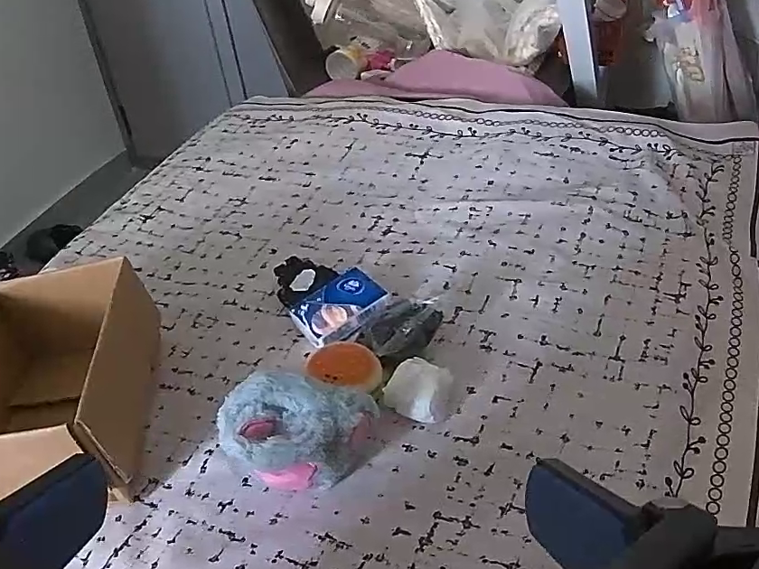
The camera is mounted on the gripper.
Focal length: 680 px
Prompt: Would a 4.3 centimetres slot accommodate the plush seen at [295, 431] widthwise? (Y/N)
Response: N

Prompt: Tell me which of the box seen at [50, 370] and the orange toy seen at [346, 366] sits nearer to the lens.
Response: The orange toy

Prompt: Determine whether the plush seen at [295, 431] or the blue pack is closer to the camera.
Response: The plush

